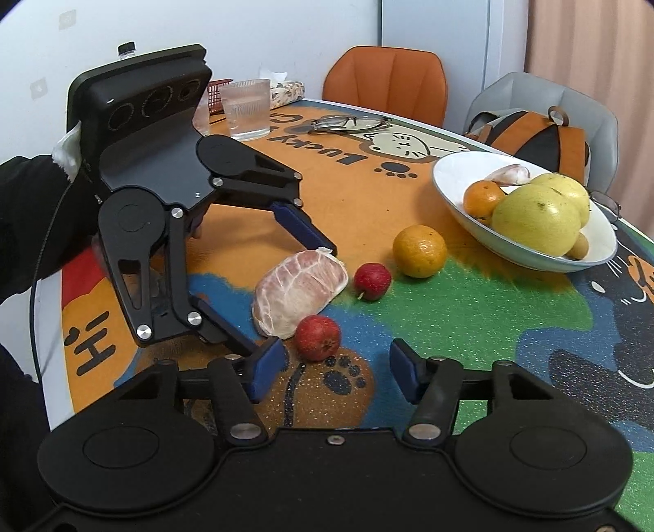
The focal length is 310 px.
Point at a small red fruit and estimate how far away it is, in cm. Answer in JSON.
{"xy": [316, 333], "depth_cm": 15.9}
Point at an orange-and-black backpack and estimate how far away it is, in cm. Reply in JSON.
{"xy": [543, 141], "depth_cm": 56.2}
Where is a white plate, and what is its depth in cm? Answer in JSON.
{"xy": [457, 170], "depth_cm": 29.9}
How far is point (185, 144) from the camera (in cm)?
17.6
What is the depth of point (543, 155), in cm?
55.3
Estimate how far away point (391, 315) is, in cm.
19.5
